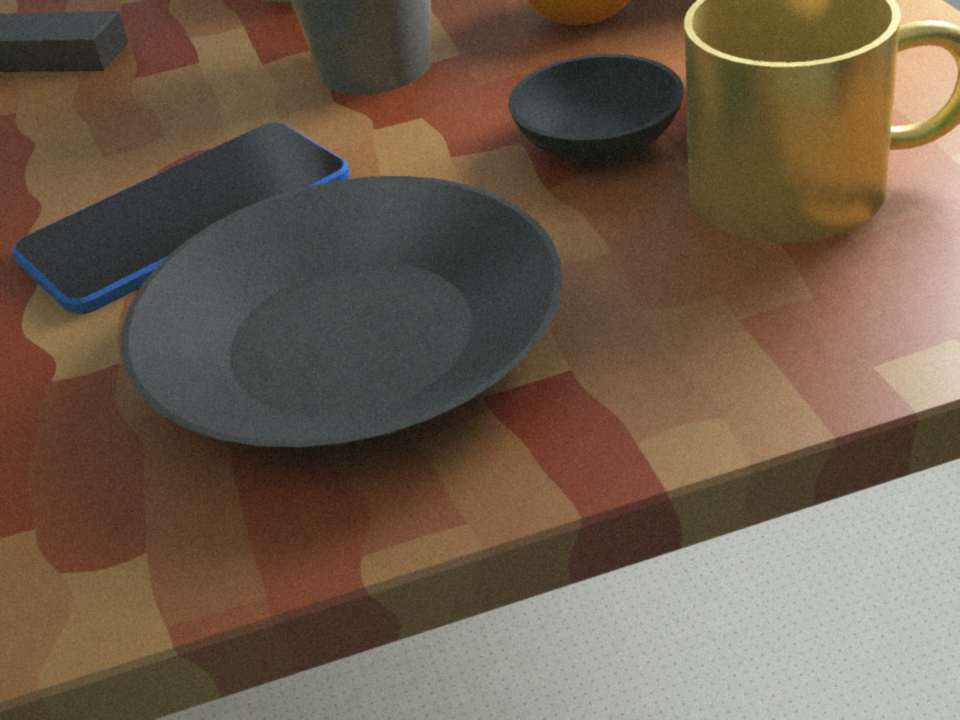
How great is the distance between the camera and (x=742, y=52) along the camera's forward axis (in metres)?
0.581

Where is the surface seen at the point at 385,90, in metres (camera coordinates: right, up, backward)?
(-0.049, 0.141, -0.697)

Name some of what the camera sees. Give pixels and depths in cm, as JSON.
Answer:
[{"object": "bowl", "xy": [596, 106], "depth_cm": 64.7}, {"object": "mug", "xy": [799, 117], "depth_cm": 51.3}]

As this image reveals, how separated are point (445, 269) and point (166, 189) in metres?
0.159

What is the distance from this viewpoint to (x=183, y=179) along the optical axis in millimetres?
636

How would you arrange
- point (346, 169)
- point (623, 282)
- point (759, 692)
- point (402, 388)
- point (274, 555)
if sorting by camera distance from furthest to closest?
point (759, 692) > point (346, 169) > point (623, 282) > point (402, 388) > point (274, 555)

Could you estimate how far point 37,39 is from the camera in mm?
755

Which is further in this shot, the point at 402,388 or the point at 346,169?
the point at 346,169

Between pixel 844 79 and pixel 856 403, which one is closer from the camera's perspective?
pixel 856 403

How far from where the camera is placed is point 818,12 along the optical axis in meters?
0.567

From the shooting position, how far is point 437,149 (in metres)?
0.645

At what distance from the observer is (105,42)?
0.759 m

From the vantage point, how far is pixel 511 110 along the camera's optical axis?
0.615 m

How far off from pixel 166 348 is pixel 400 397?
0.318 ft

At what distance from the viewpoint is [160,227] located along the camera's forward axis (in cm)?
60.5

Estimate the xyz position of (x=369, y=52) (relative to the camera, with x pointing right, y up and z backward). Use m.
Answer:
(-0.056, 0.157, -0.679)

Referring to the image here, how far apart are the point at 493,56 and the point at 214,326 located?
0.256 metres

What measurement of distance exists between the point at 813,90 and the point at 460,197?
0.152 m
